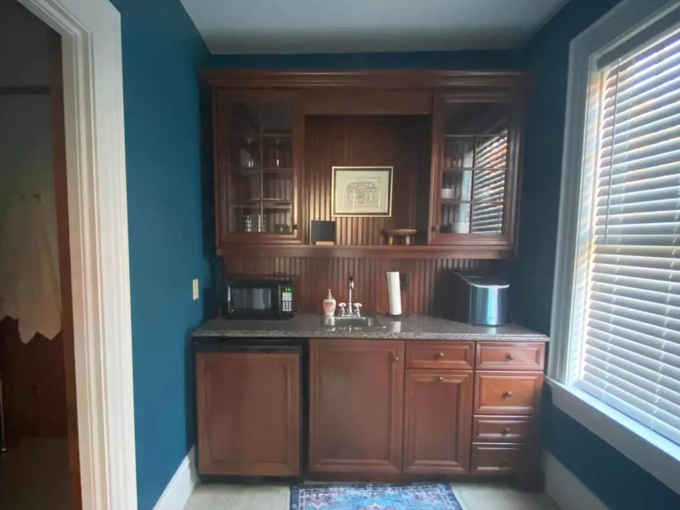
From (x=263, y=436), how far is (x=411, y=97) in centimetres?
220

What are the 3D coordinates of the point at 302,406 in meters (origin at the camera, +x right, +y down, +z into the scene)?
(-0.23, 0.89, 2.03)

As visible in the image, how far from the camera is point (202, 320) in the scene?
7.27ft

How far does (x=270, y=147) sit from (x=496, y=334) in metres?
1.74

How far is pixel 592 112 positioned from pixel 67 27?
2211mm

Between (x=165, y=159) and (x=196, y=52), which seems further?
(x=196, y=52)

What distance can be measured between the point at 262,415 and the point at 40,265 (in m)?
1.52

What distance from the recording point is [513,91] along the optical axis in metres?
2.28

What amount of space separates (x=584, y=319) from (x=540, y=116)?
120 cm

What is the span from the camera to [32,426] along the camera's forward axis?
6.99ft

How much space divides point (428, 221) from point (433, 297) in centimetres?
63

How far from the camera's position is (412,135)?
8.49 ft

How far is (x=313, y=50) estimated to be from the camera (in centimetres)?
246

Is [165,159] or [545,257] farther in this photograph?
[545,257]

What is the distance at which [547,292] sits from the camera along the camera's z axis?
2.11 m

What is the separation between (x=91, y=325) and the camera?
110cm

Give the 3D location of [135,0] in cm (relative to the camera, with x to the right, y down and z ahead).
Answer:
(-82, -101, 143)

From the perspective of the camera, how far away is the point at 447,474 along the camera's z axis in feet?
6.68

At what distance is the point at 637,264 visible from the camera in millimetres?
1607

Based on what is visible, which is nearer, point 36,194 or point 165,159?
point 165,159

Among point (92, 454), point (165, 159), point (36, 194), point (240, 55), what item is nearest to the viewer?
point (92, 454)

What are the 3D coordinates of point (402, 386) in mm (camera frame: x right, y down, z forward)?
(349, 756, 2033)

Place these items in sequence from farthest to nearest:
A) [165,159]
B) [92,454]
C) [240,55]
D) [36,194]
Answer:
[240,55], [36,194], [165,159], [92,454]
